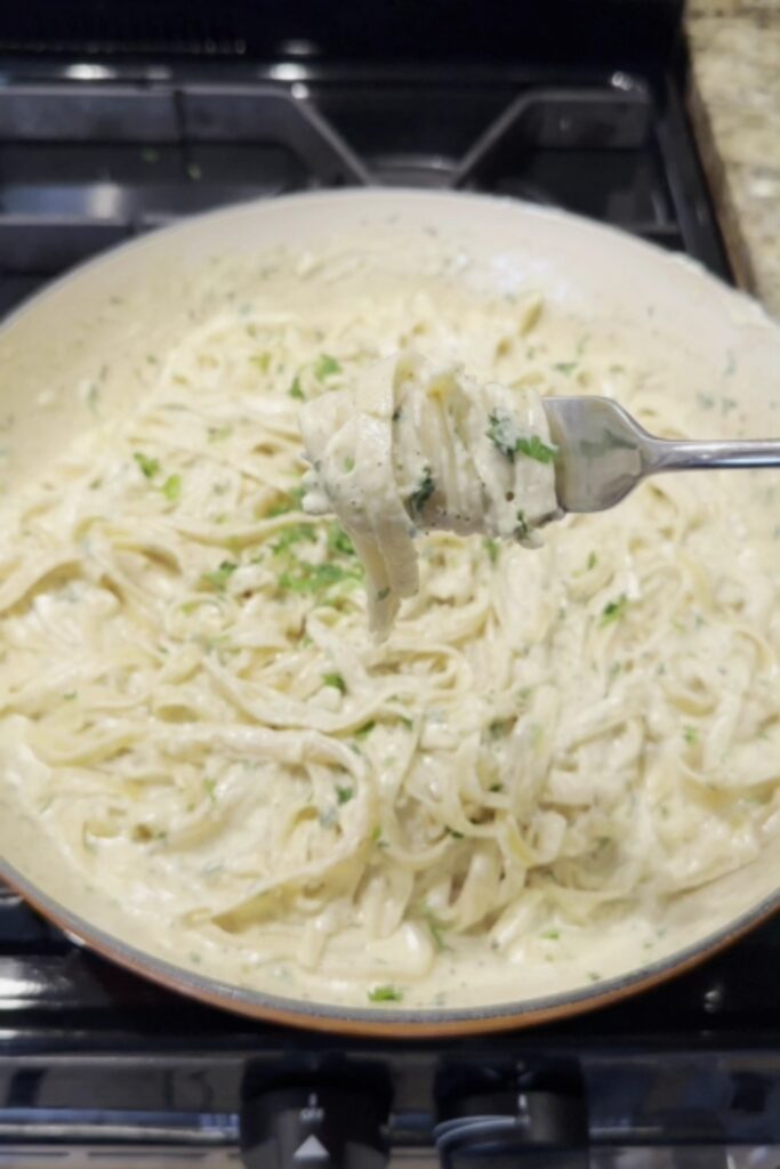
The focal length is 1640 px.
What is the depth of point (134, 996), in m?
0.392
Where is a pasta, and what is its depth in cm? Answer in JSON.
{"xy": [425, 468], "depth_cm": 38.3}
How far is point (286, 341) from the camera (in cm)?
54.1
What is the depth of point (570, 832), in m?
0.430
